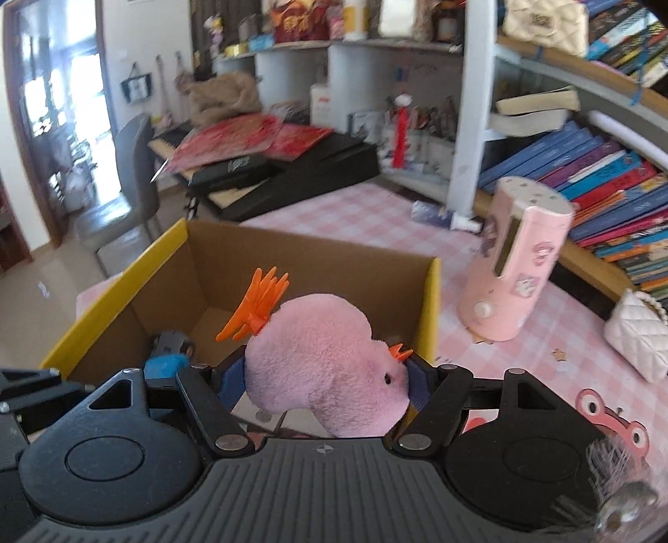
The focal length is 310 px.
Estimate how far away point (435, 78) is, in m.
0.653
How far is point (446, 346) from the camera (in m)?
0.301
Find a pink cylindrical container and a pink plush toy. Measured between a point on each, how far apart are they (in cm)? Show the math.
Pink cylindrical container: at (517, 267), depth ≈ 24.0 cm
Pink plush toy: at (322, 363), depth ≈ 10.4 cm
Offset in the image plane ≈ 17.9 cm
Depth offset = 24.0 - 10.4 = 13.6 cm
Distance = sqrt(offset in the image plane^2 + depth offset^2) = sqrt(17.9^2 + 13.6^2) = 22.5 cm
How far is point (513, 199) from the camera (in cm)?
21.9
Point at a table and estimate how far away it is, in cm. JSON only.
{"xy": [367, 217], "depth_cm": 50.6}
